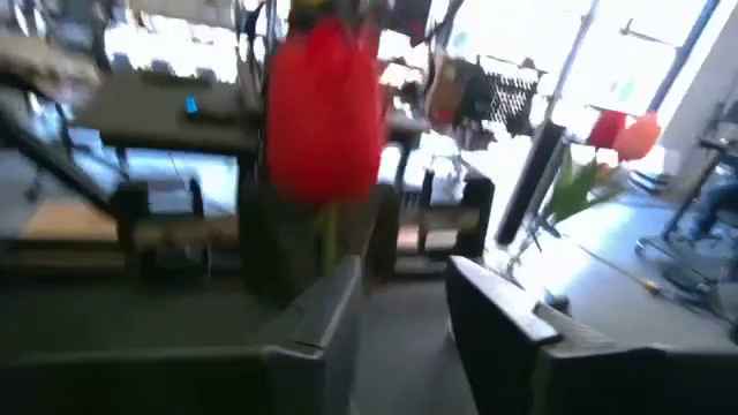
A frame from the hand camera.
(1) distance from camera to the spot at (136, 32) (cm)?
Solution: 235 centimeters
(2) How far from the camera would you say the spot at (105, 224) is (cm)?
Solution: 54 centimeters
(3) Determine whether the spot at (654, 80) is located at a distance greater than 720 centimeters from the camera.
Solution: no
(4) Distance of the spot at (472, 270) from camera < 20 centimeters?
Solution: yes
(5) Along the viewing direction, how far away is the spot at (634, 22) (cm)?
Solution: 392 centimeters
